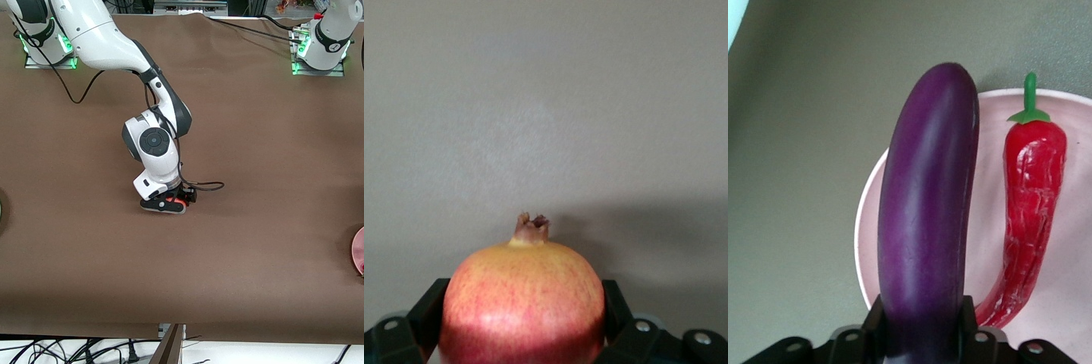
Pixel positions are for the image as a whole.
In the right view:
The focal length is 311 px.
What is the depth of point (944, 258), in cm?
11.7
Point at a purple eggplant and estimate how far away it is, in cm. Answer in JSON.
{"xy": [925, 231], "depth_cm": 11.3}
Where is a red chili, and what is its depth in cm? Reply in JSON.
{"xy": [1028, 219], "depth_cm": 16.0}
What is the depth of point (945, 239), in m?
0.116
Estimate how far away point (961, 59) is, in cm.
18.2
